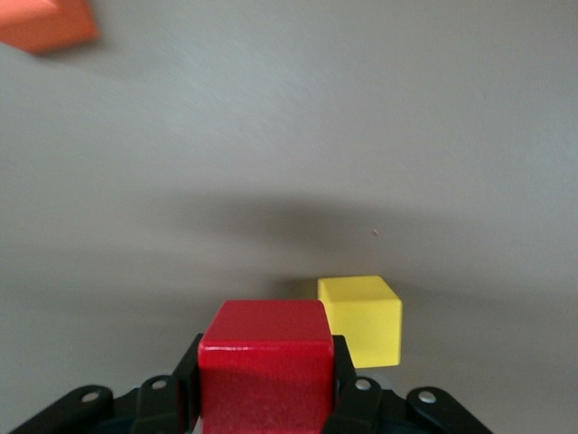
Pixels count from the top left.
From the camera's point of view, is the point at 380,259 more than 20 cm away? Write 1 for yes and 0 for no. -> 1
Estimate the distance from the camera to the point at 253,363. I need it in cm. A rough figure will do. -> I'd estimate 13 cm.
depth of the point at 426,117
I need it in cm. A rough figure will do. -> Looks like 25 cm.
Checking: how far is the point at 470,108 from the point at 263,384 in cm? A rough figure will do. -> 23 cm
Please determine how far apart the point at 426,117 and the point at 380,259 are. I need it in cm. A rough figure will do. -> They're about 11 cm apart.
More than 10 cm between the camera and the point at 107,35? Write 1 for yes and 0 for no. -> 1
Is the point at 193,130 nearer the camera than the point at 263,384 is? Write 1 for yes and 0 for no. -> 0
